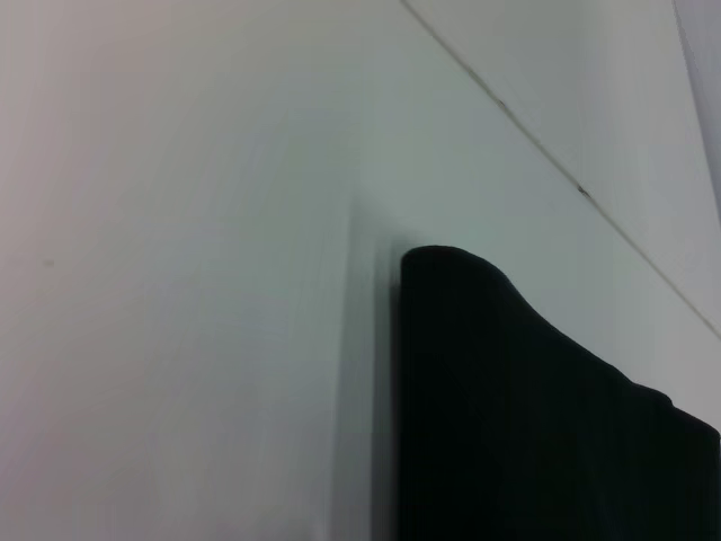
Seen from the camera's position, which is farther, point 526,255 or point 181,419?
point 526,255

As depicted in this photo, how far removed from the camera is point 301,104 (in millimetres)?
227

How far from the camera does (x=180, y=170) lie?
0.179 meters

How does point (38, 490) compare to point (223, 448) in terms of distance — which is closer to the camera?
point (38, 490)

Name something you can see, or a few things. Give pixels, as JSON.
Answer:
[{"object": "shirt", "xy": [540, 427]}]

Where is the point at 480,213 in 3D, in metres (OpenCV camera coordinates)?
(0.058, -0.028, 0.313)

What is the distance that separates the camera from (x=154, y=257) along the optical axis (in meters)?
0.165

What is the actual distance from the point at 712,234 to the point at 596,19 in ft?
0.997

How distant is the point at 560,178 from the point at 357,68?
19.2 centimetres

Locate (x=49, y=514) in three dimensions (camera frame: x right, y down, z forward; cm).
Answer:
(-5.7, 4.5, 13.0)

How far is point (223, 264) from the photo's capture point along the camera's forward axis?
7.16 inches

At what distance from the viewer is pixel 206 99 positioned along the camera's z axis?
0.193 m

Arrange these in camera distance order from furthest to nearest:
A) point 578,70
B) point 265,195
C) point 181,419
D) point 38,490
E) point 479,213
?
point 578,70, point 479,213, point 265,195, point 181,419, point 38,490

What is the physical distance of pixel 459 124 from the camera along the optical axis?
318 mm

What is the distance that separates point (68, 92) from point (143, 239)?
1.45 inches

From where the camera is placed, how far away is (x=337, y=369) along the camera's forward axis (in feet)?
0.680

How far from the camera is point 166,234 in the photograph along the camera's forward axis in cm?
16.9

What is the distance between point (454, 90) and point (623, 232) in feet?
0.721
